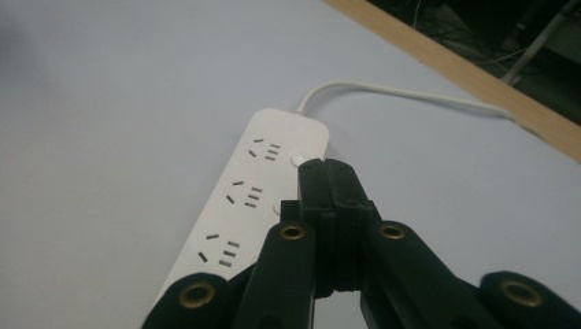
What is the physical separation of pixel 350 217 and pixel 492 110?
34.9 centimetres

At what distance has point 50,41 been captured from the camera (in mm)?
329

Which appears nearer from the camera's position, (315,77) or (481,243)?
(481,243)

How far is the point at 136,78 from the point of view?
1.020 feet

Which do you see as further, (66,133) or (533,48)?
(533,48)

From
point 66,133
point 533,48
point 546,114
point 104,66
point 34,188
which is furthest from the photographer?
point 533,48

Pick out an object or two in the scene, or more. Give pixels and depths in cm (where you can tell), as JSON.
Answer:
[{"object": "round button", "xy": [296, 159]}, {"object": "white power strip", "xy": [256, 185], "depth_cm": 21.9}]

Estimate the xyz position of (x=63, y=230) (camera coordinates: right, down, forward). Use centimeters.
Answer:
(-16.2, 4.8, 21.2)

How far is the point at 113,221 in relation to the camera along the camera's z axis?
0.722ft

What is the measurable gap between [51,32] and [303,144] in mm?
328

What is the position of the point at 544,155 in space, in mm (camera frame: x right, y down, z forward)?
(273, -9, 317)

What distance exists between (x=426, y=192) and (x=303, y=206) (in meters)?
0.225

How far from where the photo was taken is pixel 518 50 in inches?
63.11

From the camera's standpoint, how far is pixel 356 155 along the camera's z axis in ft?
0.937

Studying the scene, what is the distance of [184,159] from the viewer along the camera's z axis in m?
0.260

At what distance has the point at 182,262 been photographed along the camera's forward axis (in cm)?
18.0

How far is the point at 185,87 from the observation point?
0.313 meters

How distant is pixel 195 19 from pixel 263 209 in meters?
0.304
